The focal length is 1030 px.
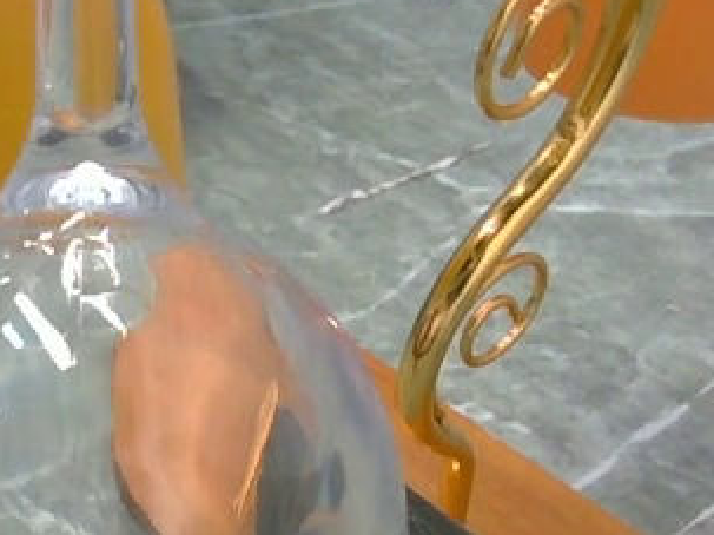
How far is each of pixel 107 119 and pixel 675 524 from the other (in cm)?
35.2

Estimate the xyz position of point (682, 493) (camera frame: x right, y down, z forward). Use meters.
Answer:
(0.120, 0.087, 0.412)

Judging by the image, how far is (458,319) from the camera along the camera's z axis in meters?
0.243

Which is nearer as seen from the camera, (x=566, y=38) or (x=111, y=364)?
(x=111, y=364)

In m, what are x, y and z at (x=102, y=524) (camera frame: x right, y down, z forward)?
(-0.021, 0.022, 0.083)

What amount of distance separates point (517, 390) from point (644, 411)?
0.163 feet

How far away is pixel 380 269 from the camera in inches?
19.62

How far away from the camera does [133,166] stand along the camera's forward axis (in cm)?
9.9

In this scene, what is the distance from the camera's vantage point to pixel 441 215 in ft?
1.734

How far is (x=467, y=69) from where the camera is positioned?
24.67 inches

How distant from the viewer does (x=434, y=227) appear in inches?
20.49

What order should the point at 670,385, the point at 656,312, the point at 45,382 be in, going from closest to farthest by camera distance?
the point at 45,382 < the point at 670,385 < the point at 656,312

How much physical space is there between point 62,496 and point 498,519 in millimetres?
311

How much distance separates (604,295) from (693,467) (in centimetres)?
9.6

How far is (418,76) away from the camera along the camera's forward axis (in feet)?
2.036

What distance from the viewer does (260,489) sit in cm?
8.9

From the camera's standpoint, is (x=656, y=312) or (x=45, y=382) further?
(x=656, y=312)

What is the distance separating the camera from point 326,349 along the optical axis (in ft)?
0.329

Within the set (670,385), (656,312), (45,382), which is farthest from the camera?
(656,312)

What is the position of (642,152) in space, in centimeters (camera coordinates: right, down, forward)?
(14.1, -5.7, 56.9)

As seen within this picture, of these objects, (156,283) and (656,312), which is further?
(656,312)

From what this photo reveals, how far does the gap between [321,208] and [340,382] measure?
43.4 centimetres

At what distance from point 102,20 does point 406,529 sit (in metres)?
0.064
